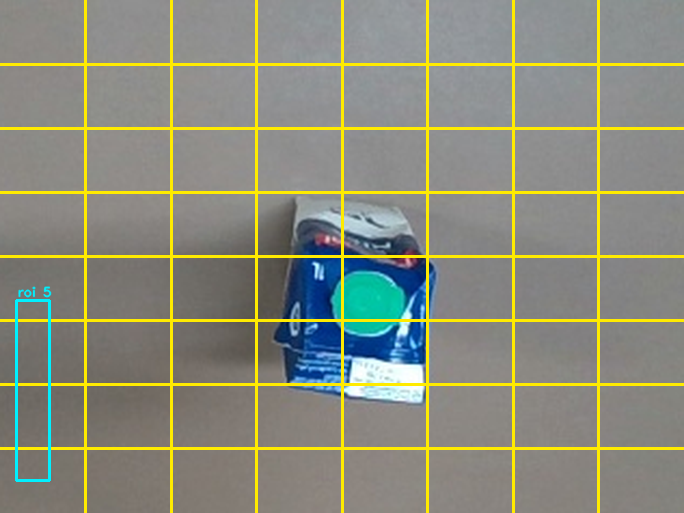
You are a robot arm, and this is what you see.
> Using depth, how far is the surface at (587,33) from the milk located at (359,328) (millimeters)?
315 mm.
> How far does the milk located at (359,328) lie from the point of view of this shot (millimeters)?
415 mm.
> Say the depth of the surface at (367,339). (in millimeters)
418 mm.
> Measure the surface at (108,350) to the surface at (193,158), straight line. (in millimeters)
157 mm.
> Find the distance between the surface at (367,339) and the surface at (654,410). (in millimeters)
333 mm.
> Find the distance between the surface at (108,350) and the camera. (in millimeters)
611 mm.
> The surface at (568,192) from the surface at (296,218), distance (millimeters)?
204 mm.
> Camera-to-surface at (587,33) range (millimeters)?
606 mm.
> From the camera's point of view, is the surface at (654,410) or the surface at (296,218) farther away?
The surface at (654,410).
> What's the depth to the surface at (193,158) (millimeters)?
595 mm.
